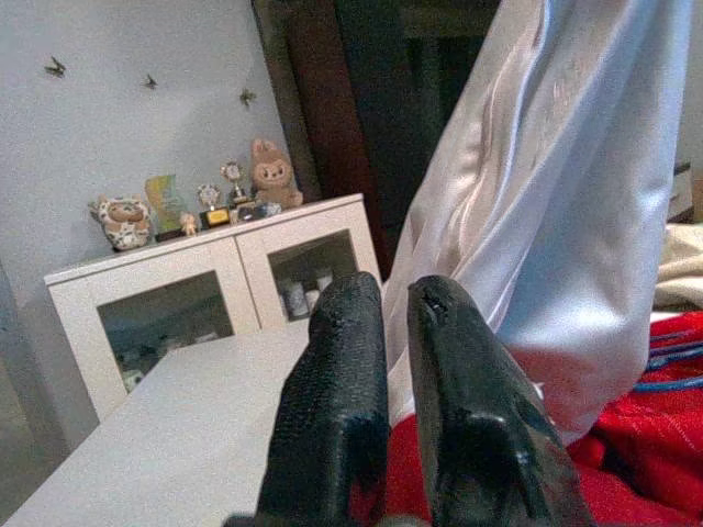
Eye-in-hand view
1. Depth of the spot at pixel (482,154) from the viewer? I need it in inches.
around 6.1 inches
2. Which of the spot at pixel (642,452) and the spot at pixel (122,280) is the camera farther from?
the spot at pixel (122,280)
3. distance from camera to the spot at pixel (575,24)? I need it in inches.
around 5.0 inches
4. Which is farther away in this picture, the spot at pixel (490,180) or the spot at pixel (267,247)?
the spot at pixel (267,247)
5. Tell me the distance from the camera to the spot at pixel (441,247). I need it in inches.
around 6.5 inches
